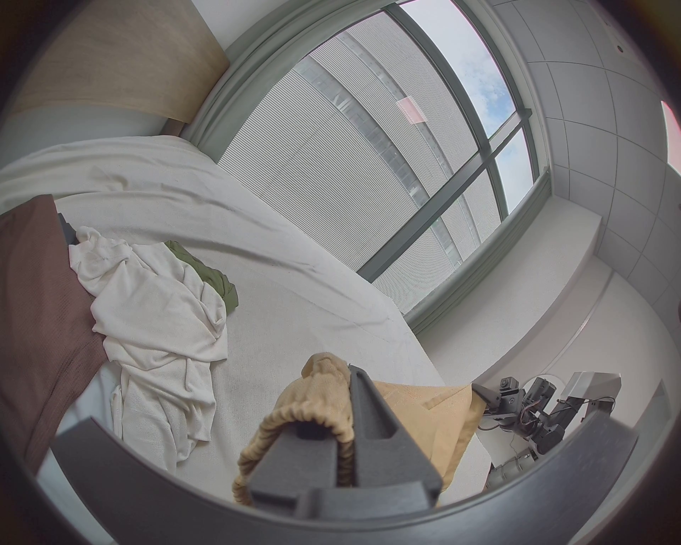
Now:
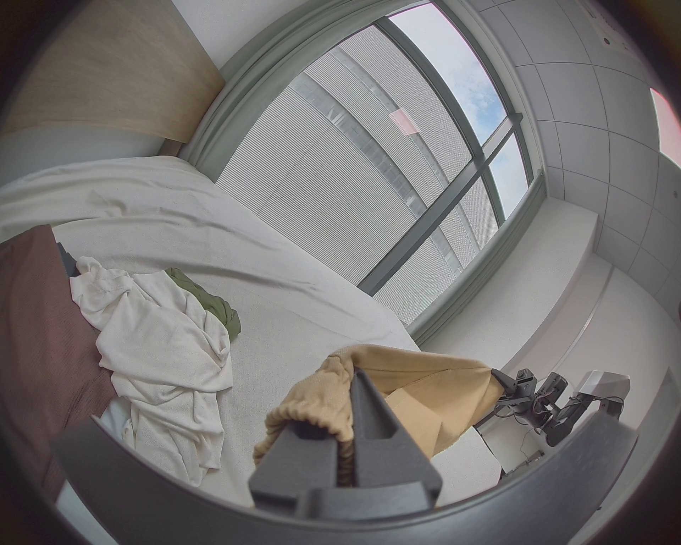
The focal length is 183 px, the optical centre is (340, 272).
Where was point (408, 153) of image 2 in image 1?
[413, 141]
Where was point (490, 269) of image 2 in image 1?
[489, 263]
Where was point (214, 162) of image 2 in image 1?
[216, 143]
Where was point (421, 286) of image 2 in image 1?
[420, 276]
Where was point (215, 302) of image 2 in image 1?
[213, 274]
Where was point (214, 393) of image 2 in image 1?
[208, 363]
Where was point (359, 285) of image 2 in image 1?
[358, 271]
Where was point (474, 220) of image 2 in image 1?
[476, 213]
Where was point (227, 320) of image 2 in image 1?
[224, 293]
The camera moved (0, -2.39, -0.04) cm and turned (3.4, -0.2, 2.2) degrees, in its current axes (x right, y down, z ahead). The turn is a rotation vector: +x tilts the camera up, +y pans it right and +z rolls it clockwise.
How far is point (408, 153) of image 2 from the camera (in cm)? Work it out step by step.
In image 1: (413, 141)
Lens distortion: too large to triangulate
Estimated depth ≈ 114.9 cm
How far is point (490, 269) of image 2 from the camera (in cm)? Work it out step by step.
In image 1: (489, 263)
Lens distortion: too large to triangulate
Estimated depth ≈ 163.8 cm
